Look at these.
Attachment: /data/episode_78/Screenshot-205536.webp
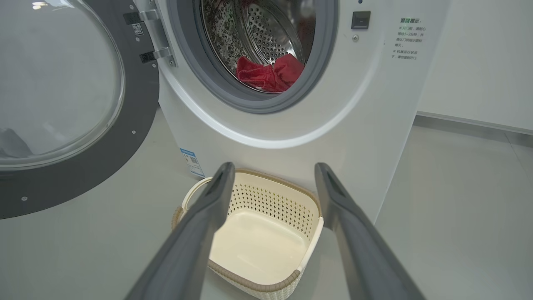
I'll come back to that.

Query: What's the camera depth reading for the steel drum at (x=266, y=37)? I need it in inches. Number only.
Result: 26.2
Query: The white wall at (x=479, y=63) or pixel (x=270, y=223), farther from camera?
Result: white wall at (x=479, y=63)
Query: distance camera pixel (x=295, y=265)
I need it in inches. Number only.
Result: 16.9
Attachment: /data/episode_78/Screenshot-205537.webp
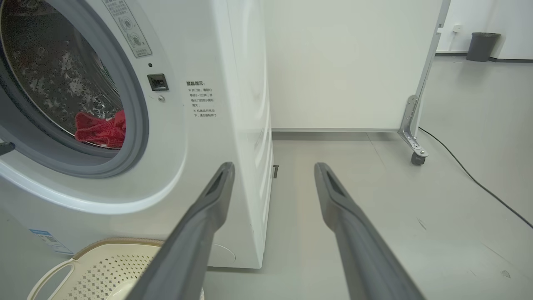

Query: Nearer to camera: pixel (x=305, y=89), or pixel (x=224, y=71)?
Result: pixel (x=224, y=71)
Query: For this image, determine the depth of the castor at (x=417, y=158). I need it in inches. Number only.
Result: 29.5
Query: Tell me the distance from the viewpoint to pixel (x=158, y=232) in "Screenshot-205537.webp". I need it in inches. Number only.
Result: 15.6
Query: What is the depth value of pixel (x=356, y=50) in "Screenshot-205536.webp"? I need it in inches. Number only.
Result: 10.7
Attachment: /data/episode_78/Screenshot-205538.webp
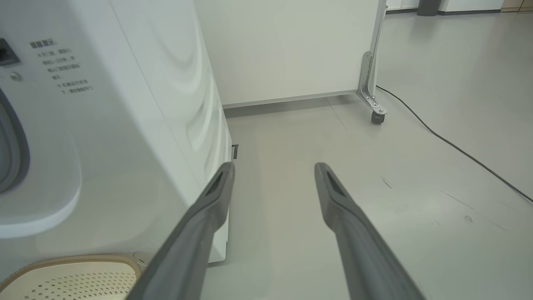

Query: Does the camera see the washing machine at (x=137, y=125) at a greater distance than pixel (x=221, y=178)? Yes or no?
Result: yes
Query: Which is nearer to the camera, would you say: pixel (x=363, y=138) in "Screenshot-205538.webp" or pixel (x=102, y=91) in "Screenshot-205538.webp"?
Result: pixel (x=102, y=91) in "Screenshot-205538.webp"
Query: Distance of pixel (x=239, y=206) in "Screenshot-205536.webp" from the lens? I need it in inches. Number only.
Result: 21.8
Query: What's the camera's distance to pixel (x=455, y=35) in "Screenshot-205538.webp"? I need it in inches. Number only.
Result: 60.3
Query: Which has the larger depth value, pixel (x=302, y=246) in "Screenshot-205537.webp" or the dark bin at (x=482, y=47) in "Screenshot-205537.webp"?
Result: dark bin at (x=482, y=47) in "Screenshot-205537.webp"
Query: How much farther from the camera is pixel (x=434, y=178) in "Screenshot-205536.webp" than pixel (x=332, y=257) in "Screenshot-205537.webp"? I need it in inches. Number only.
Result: 4.3
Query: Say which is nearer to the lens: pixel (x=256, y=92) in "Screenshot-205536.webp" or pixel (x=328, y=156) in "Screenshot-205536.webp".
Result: pixel (x=328, y=156) in "Screenshot-205536.webp"
